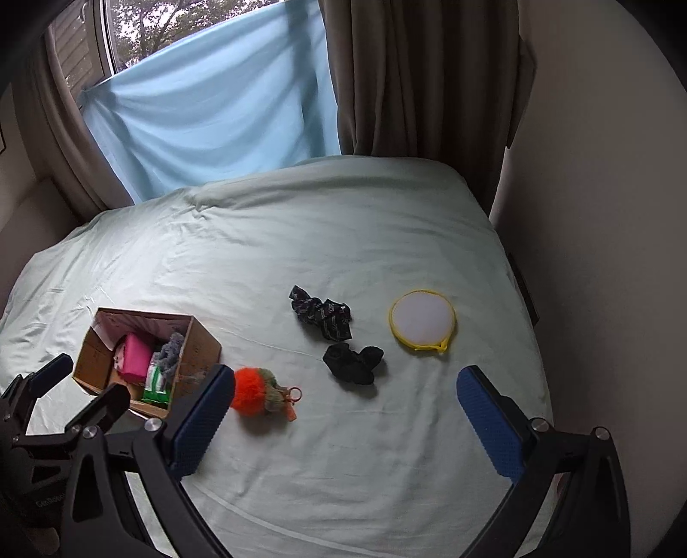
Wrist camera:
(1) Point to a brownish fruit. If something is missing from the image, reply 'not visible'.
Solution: not visible
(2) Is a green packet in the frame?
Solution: Yes
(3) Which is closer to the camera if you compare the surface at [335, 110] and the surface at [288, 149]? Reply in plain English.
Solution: The closer one is the surface at [335, 110].
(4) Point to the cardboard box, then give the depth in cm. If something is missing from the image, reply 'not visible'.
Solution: [202, 344], 36 cm
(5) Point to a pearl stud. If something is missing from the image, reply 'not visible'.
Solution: not visible
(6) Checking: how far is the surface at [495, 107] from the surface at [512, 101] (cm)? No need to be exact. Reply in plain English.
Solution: They're about 6 cm apart.
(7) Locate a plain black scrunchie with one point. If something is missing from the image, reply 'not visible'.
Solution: [354, 364]
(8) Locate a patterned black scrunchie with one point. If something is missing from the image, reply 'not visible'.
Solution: [322, 313]
